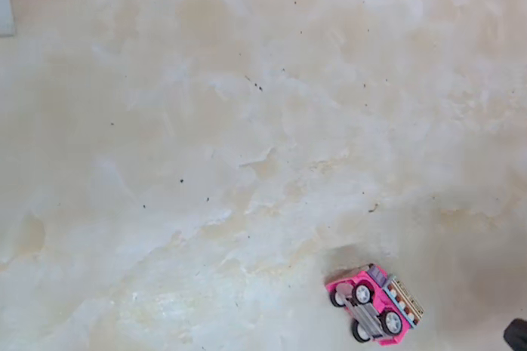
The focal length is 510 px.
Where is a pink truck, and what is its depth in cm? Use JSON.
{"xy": [373, 297], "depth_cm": 29.5}
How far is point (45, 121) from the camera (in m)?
0.286
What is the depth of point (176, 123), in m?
0.310
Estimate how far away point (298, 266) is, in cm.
31.1
